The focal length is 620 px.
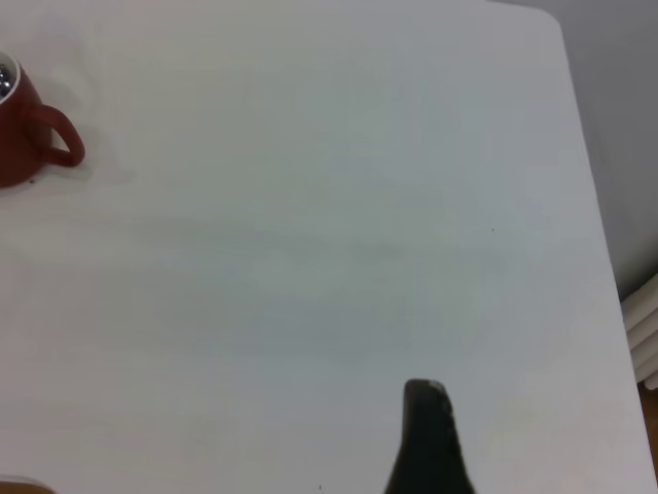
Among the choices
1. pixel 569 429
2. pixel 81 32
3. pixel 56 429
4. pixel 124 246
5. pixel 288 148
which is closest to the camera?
pixel 56 429

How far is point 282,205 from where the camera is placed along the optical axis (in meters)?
0.555

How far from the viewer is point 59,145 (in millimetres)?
542

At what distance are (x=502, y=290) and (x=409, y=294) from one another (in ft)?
0.265

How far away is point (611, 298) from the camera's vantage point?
1.775ft

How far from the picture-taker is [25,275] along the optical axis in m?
0.497

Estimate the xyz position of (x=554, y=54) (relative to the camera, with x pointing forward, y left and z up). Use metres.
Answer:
(0.691, -0.253, 0.217)

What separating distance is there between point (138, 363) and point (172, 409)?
4.4 centimetres

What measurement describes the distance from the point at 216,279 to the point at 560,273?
297 mm

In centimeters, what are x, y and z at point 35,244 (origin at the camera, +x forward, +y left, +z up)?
(51.2, 23.3, 0.6)

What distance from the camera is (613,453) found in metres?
0.474

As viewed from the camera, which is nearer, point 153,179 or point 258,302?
point 258,302

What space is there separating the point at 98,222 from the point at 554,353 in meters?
0.391

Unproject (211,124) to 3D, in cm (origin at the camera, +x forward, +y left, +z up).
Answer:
(59.4, 10.6, 12.2)

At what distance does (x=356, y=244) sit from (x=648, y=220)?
717 mm

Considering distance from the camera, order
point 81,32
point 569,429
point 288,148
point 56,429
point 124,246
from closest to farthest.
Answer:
1. point 56,429
2. point 569,429
3. point 124,246
4. point 288,148
5. point 81,32

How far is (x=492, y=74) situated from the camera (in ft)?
2.184

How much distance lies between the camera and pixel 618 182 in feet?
3.165

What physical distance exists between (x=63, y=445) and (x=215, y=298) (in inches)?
5.88

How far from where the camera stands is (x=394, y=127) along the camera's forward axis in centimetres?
61.5

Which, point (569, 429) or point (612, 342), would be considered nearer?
point (569, 429)

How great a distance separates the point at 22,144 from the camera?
1.646 feet

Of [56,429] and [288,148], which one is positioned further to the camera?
[288,148]
